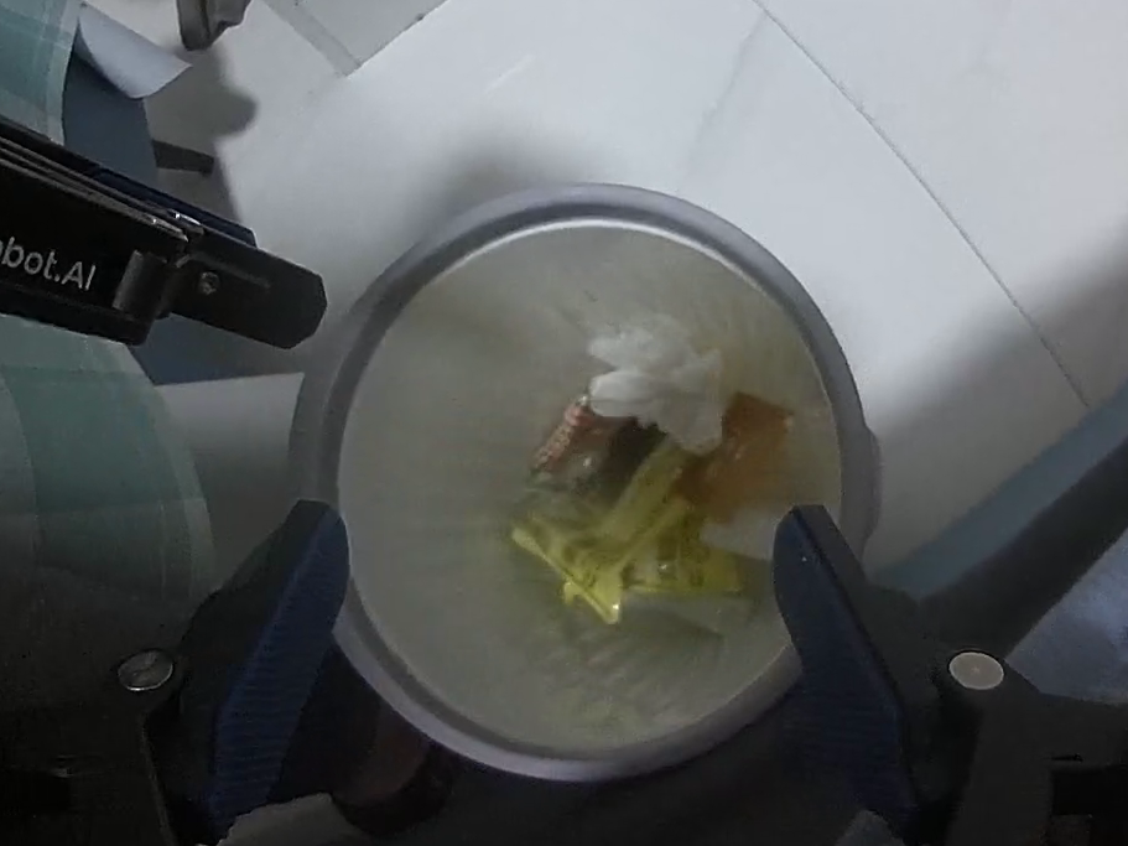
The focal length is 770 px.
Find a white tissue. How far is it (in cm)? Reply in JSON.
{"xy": [664, 380], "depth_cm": 42.1}
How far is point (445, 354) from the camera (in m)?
0.338
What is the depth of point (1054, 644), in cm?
10.1
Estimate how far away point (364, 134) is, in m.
0.635
